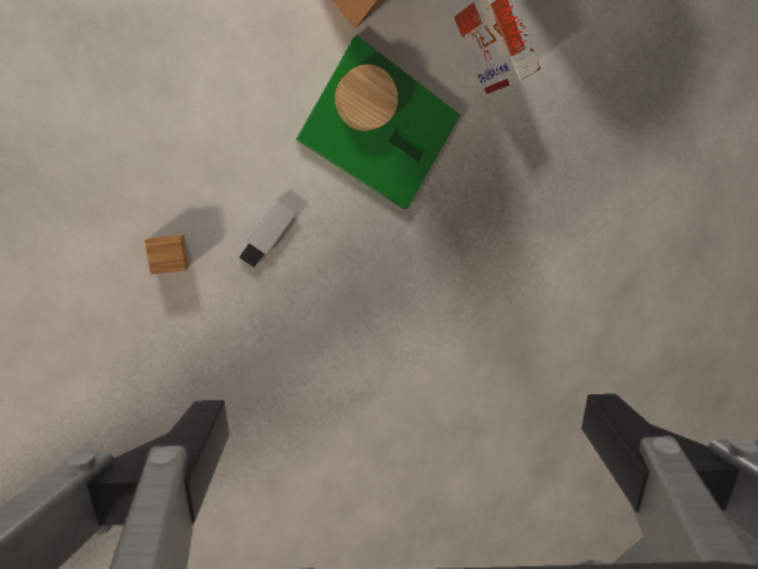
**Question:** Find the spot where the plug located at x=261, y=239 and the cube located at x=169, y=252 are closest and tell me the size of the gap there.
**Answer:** 3.2 cm

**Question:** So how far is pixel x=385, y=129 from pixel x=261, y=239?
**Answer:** 11.4 cm

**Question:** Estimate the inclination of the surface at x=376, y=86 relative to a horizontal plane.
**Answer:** 0°

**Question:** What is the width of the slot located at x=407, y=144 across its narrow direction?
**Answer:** 1.1 cm

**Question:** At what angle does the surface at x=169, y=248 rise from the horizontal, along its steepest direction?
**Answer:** 1°

